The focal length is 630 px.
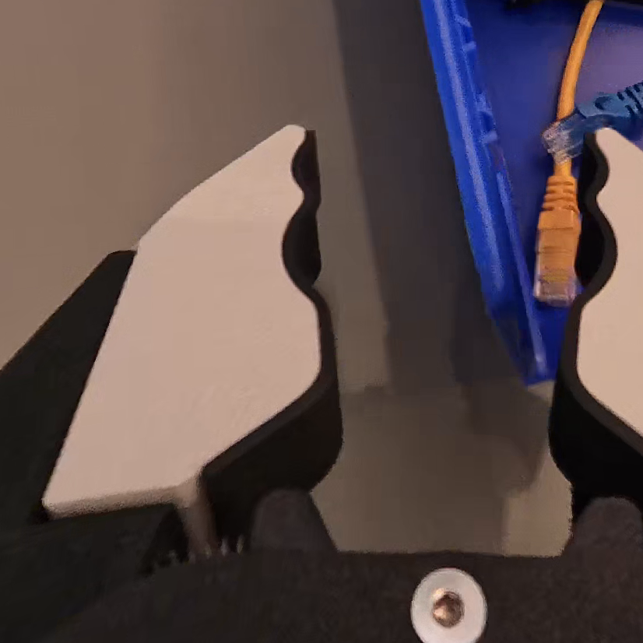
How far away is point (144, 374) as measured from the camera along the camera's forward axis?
3.22 inches

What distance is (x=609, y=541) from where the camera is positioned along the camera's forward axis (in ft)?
0.195

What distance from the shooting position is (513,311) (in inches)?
4.86

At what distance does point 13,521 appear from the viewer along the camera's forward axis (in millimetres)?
72

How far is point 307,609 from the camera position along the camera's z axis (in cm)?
5.7

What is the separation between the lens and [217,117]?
233mm

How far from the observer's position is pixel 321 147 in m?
0.220

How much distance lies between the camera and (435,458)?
0.202 meters
